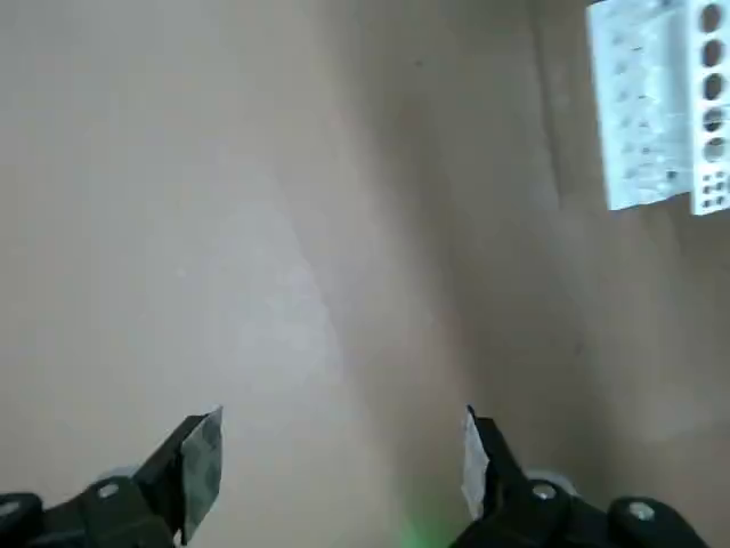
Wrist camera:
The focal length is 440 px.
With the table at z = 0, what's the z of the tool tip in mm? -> The fingertips are 364 millimetres off the table.
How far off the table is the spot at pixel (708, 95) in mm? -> The spot at pixel (708, 95) is 80 millimetres above the table.
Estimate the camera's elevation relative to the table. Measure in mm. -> The lens's height over the table is 501 millimetres.
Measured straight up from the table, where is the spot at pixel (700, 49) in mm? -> The spot at pixel (700, 49) is 93 millimetres above the table.
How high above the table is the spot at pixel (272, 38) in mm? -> Measured up from the table, the spot at pixel (272, 38) is at 0 millimetres.
